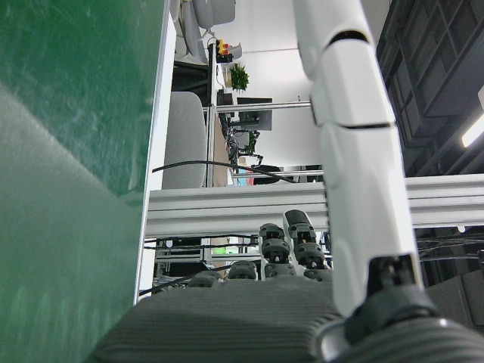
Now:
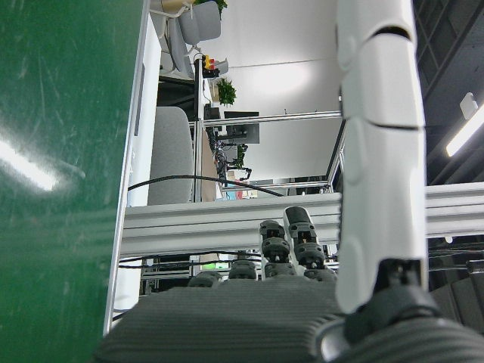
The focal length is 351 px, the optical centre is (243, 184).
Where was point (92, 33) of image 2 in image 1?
[119, 23]
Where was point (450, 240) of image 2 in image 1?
[462, 230]
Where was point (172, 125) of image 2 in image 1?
[187, 111]
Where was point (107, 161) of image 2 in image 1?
[132, 146]
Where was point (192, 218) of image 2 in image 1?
[209, 202]
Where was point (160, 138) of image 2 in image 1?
[174, 124]
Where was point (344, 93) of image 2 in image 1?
moved
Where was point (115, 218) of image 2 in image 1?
[141, 202]
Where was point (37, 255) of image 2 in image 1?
[74, 233]
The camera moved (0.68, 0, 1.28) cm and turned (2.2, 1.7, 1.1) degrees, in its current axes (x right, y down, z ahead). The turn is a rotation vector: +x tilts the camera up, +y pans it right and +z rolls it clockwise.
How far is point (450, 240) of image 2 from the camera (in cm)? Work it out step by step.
Same point in image 1: (462, 230)
Lens distortion: small
Corrected for the turn = (462, 230) rotated by (-2.2, -1.7, -1.1) degrees = (450, 239)
Parallax in y = 239 − 240 = -1 px, too small to triangulate
Estimated depth ≈ 44.5 cm
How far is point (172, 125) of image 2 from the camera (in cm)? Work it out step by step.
Same point in image 1: (187, 111)
Lens distortion: small
Corrected for the turn = (187, 111) rotated by (-2.2, -1.7, -1.1) degrees = (175, 126)
Parallax in x = 175 − 172 = 3 px, too small to triangulate
Estimated depth ≈ 148.1 cm
